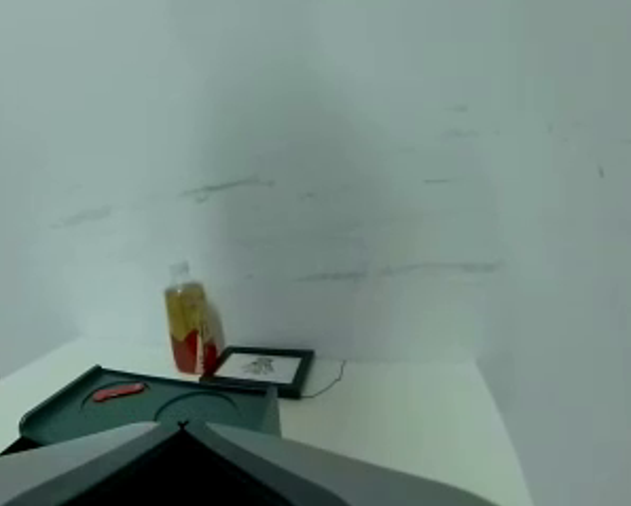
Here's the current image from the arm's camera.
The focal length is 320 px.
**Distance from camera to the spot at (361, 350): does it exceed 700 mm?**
No

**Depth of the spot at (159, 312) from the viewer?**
53.7 cm

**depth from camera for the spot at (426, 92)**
41.8 cm

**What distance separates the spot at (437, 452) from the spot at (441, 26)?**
49.8 cm

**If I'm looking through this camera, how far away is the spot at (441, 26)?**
39.6 cm

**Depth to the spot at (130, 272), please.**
53.0 cm

